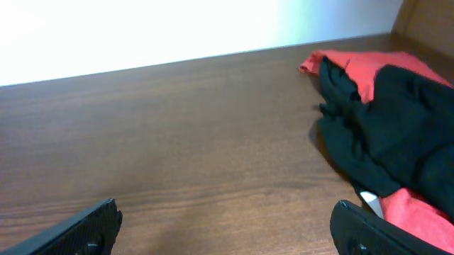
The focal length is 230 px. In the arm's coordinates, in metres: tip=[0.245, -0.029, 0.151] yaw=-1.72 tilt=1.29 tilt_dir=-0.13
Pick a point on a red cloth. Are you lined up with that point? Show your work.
Red cloth: at (408, 212)
Going straight down, the gripper lands: below the image
Error right in the image ≈ 0.170 m
Error up in the image ≈ 0.068 m
Image right, in the arm's axes = (cos(yaw), sin(yaw)) = (cos(-1.72), sin(-1.72)) = (-0.149, -0.989)
Image up, in the arm's axes = (-sin(yaw), cos(yaw)) = (0.989, -0.149)
Move = error right × image right + error up × image up = 0.170 × (-0.149, -0.989) + 0.068 × (0.989, -0.149) = (0.042, -0.178) m
Target = tip + move = (0.245, -0.029) + (0.042, -0.178) = (0.287, -0.207) m
Distance to move = √(0.042² + (-0.178)²) = 0.183 m
Lined up (within 0.02 m)? 0.183 ≥ 0.02, so no
